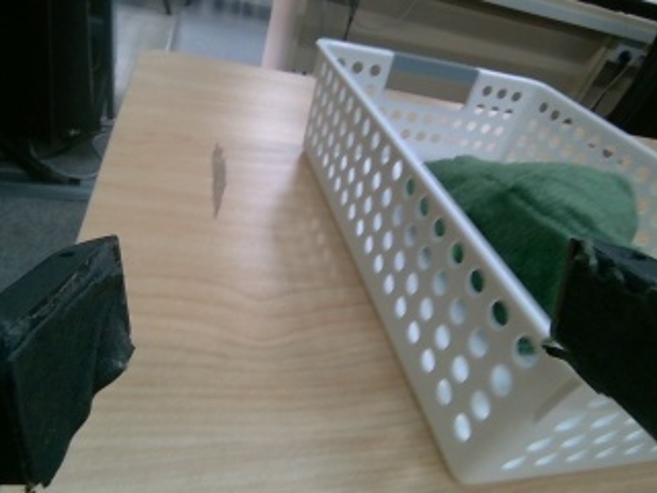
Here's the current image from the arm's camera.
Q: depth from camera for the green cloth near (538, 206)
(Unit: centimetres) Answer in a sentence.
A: The green cloth near (538, 206) appears at a camera distance of 22.4 centimeters.
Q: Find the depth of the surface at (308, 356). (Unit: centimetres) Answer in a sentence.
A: Seen from the camera, the surface at (308, 356) lies at a depth of 20.2 centimeters.
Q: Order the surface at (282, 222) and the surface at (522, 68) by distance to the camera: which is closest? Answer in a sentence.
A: Between the surface at (522, 68) and the surface at (282, 222), the nearer to the camera turns out to be the surface at (282, 222).
